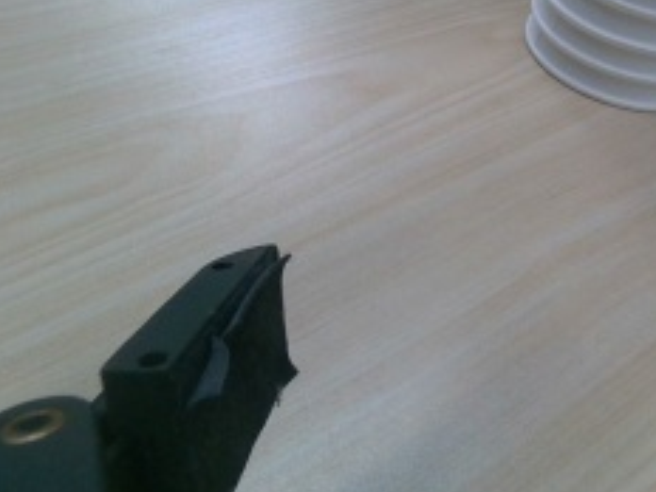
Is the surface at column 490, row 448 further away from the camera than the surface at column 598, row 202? No
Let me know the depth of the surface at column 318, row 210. About 0.191 meters
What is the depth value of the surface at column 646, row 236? About 0.182 meters
